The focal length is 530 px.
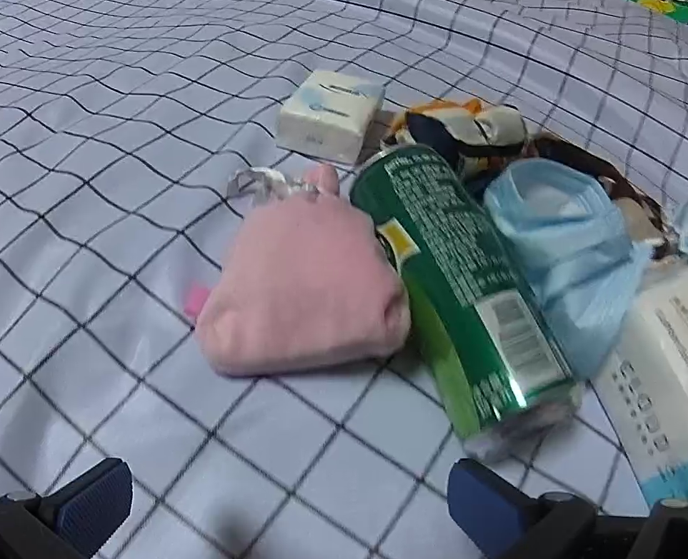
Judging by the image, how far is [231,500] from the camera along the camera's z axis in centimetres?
19.2

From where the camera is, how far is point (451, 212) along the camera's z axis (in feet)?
0.740

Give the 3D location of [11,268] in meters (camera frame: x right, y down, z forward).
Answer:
(-0.172, -0.010, 0.240)

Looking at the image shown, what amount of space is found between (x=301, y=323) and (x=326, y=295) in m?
0.015

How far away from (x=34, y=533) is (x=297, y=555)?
0.439 ft

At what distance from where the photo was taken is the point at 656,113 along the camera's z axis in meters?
0.412

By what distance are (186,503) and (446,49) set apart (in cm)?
45.8

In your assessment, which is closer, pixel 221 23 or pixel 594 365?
pixel 594 365

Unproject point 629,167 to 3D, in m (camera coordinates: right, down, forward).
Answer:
(0.245, -0.101, 0.405)

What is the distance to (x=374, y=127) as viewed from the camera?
1.168ft

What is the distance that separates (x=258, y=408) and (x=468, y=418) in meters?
0.085

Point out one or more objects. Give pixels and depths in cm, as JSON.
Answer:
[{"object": "pink cloth pouch", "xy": [300, 298], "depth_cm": 20.5}, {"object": "blue checked bedsheet", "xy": [39, 176], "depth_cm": 28.8}]

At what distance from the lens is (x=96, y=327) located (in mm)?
221

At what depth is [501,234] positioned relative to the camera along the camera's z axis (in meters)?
0.233

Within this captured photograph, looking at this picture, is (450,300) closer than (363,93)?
Yes

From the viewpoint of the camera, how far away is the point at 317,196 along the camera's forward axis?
22.8cm

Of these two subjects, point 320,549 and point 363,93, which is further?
point 363,93

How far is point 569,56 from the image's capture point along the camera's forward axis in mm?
440
